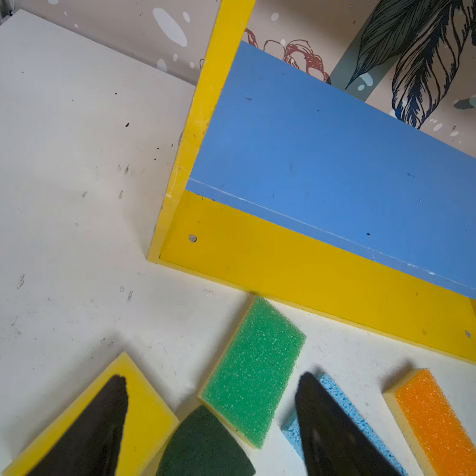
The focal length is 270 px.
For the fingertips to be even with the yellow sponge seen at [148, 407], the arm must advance 7.0 centimeters.
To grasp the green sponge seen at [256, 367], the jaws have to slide right.
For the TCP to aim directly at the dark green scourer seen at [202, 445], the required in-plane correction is 0.5 centimeters to the left and 15.5 centimeters down.
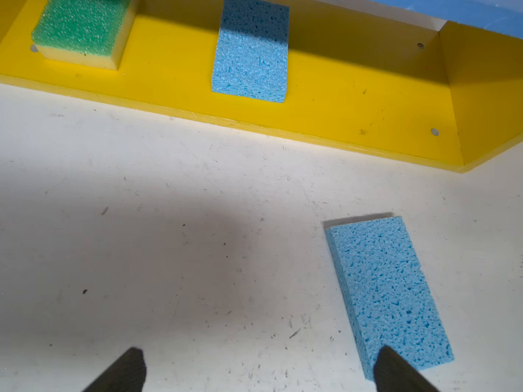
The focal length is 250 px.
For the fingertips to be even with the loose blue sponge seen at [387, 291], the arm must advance 10.1 centimeters.
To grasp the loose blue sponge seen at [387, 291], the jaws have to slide right.
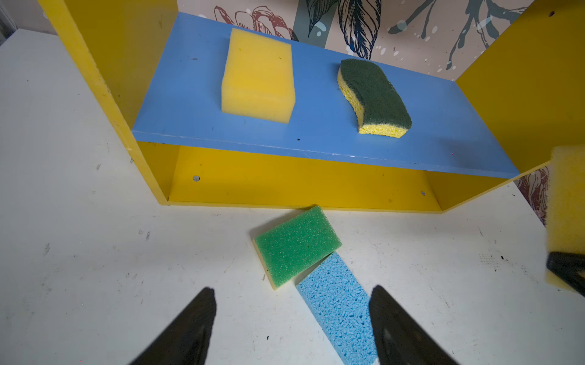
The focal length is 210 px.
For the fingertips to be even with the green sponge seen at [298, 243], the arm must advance 16.1 centimeters.
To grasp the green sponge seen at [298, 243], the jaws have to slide right.
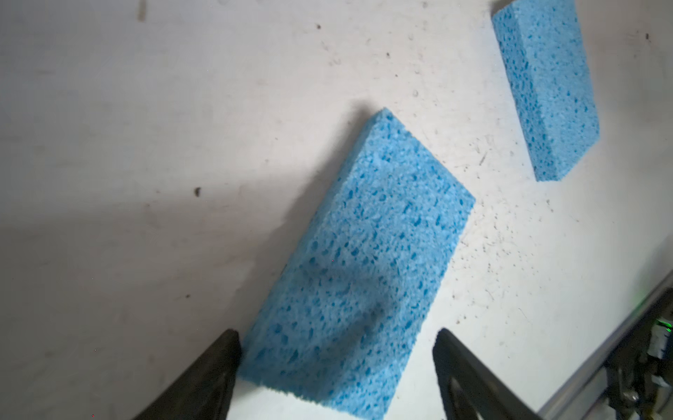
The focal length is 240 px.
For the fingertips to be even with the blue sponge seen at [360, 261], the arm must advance 2.1 centimeters.
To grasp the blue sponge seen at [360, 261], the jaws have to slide right.
